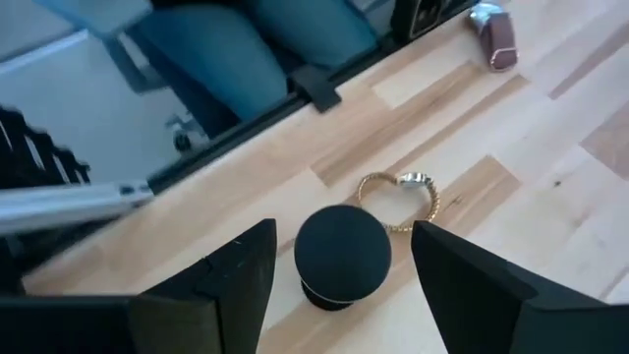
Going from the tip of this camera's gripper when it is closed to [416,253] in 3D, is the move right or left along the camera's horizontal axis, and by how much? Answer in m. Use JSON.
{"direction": "right", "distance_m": 0.022}

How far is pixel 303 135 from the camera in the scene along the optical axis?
0.297 meters

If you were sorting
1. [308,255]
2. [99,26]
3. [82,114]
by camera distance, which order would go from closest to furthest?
1. [308,255]
2. [99,26]
3. [82,114]

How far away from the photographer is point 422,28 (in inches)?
13.16

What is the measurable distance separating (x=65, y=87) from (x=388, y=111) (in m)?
1.065

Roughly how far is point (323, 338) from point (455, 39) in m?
0.328

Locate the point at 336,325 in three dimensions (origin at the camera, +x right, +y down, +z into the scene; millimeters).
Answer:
(15, 106, 229)

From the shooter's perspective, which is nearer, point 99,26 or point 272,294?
point 272,294

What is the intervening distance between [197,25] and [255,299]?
1.985 ft

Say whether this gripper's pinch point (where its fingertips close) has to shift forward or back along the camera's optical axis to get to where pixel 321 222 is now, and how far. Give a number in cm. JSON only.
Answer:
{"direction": "forward", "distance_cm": 4.9}

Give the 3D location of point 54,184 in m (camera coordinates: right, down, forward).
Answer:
(-0.298, 0.007, 0.361)

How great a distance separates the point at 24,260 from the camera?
9.51 inches

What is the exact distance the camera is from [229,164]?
28.4 cm

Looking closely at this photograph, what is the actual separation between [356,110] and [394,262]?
0.145 meters

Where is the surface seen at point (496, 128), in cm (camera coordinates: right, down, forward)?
(17.2, -4.7, 30.1)

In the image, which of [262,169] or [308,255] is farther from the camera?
[262,169]

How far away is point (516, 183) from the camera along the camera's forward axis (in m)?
0.277

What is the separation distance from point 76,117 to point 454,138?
3.318 ft

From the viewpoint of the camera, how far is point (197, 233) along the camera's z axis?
0.257 meters

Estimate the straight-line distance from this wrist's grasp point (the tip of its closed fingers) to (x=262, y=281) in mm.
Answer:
34

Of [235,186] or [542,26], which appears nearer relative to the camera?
[235,186]

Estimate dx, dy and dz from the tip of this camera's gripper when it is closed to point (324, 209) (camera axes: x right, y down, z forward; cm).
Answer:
(-0.6, -0.3, 5.1)

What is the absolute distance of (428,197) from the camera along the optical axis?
0.887ft

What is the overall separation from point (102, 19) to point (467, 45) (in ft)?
1.668

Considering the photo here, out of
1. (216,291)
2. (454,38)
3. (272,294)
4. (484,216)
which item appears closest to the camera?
(216,291)

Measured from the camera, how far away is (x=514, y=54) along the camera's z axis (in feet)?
1.050

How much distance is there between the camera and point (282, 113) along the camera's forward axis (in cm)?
30.6
